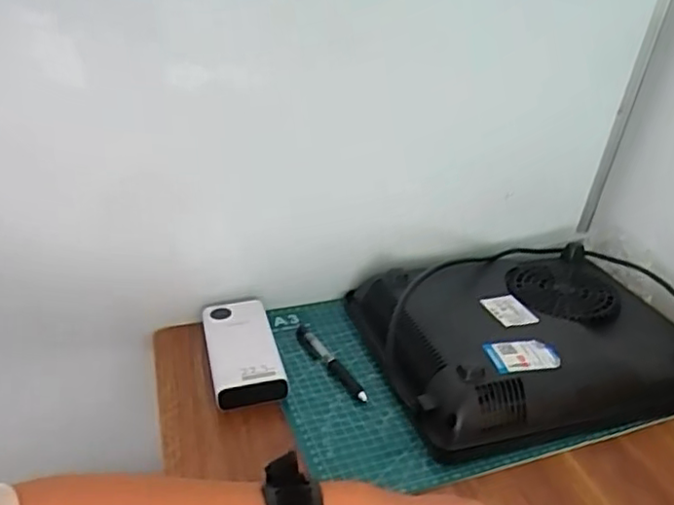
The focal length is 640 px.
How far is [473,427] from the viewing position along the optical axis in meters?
0.550

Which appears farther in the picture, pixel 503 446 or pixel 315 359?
pixel 315 359

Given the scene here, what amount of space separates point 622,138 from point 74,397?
0.745 metres

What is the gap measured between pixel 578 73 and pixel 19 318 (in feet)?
2.217

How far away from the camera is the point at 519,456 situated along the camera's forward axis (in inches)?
21.69

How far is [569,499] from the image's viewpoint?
0.516 meters

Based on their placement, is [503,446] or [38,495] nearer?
[38,495]

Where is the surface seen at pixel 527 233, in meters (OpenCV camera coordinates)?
(0.253, -0.026, 0.837)

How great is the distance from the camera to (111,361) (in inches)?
29.80

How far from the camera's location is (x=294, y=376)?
64.4cm

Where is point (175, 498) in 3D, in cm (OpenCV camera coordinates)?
(-9.6, 14.7, 38.3)

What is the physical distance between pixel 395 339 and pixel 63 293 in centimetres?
38.0

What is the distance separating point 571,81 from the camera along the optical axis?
2.257 feet

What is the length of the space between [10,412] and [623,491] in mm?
680

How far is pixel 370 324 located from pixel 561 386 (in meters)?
0.209

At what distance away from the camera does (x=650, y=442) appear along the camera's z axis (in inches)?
22.67

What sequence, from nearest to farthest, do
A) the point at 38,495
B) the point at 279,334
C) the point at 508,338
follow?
the point at 38,495
the point at 508,338
the point at 279,334

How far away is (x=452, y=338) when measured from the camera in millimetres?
655

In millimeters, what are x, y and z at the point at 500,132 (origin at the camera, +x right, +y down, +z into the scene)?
(173, -127, 672)

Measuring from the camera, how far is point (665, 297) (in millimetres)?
753

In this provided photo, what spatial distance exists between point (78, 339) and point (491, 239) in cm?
51.6

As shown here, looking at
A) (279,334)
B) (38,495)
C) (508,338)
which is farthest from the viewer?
(279,334)
